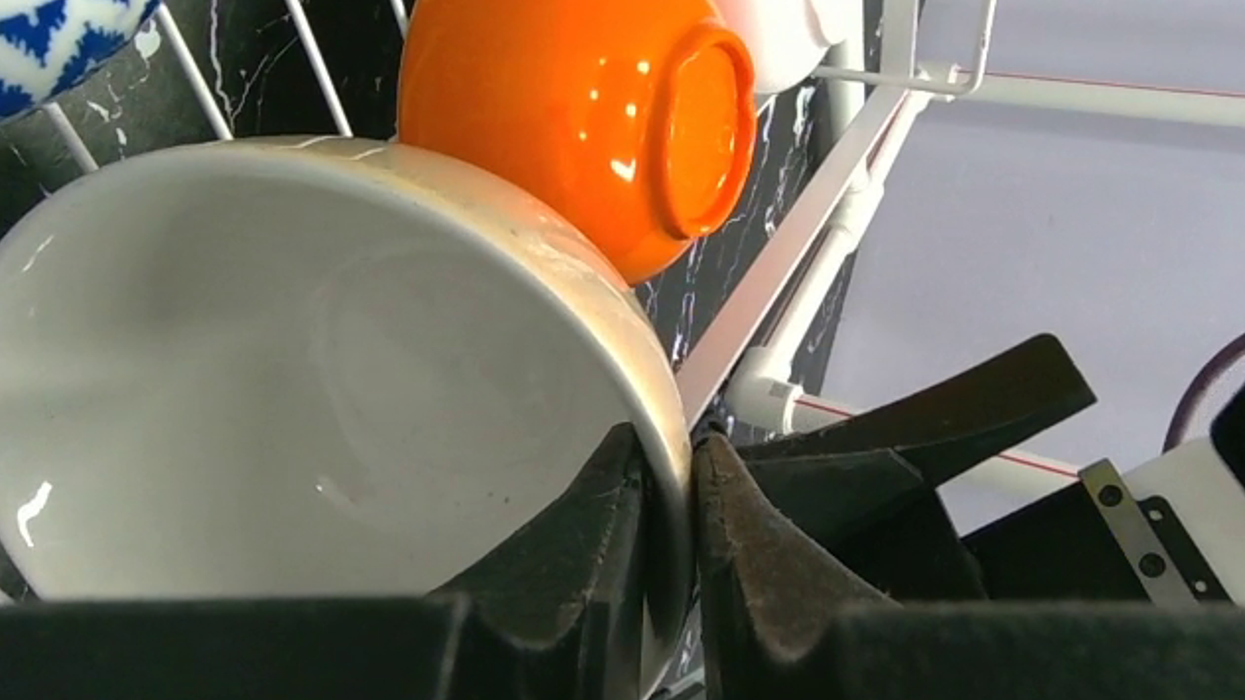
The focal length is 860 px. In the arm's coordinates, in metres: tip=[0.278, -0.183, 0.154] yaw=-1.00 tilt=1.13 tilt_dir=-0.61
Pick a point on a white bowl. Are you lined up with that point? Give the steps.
White bowl: pixel (306, 350)
Spot straight below the gripper: (535, 398)
Offset right in the image ≈ -0.016 m
Offset up in the image ≈ 0.009 m
Image right, in the arm's axes = (cos(yaw), sin(yaw)) = (cos(-1.00), sin(-1.00)) = (0.540, -0.841)
Image up, in the arm's axes = (-sin(yaw), cos(yaw)) = (0.841, 0.540)
Move = offset right * image right + offset up * image up = -0.016 * (0.540, -0.841) + 0.009 * (0.841, 0.540) = (-0.001, 0.018) m
Target = tip + move = (0.278, -0.183) + (-0.001, 0.018) = (0.277, -0.165) m
Distance to move = sqrt((-0.001)^2 + 0.018^2) = 0.018 m
Lined up (within 0.02 m)? 0.018 < 0.02, so yes
